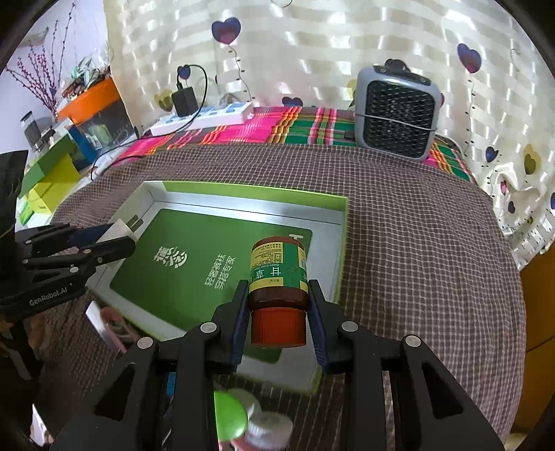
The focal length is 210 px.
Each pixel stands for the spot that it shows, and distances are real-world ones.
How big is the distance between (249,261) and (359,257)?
0.095 metres

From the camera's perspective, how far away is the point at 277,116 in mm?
388

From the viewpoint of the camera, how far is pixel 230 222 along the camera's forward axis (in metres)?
0.208

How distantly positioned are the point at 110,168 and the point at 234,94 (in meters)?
0.321

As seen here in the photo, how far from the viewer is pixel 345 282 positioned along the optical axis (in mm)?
161

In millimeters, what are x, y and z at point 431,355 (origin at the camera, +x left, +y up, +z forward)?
(-58, -46, 53)

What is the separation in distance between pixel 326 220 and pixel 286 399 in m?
0.151

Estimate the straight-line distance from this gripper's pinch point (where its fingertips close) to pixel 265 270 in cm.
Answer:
2.9

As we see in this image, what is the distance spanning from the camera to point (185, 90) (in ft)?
1.184

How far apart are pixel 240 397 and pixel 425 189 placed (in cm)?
28.7

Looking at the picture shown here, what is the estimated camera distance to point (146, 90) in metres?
0.417

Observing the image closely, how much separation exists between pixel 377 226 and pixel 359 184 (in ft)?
0.221

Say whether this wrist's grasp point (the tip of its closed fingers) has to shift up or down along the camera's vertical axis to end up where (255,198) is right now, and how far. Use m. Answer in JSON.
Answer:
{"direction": "up", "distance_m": 0.069}

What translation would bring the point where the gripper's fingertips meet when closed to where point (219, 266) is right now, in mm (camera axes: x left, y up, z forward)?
(50, 7, 49)

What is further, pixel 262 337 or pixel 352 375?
pixel 262 337

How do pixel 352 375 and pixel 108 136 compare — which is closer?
pixel 352 375

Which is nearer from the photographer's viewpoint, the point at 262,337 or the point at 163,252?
the point at 262,337

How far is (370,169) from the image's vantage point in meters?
0.246

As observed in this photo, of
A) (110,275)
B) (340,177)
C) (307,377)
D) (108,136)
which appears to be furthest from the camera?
(108,136)

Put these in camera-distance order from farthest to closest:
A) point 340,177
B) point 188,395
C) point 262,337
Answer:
point 340,177, point 262,337, point 188,395

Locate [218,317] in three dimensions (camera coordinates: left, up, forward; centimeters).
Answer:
(2.5, -3.7, 8.5)

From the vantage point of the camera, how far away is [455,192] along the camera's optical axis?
213 mm

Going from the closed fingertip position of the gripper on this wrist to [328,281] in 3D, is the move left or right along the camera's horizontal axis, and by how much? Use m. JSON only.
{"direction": "right", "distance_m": 0.039}

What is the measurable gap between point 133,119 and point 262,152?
1.450 feet

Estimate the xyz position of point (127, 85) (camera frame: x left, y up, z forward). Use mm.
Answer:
(397, 393, 361)

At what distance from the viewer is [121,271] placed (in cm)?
18.3

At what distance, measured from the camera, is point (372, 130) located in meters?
0.239
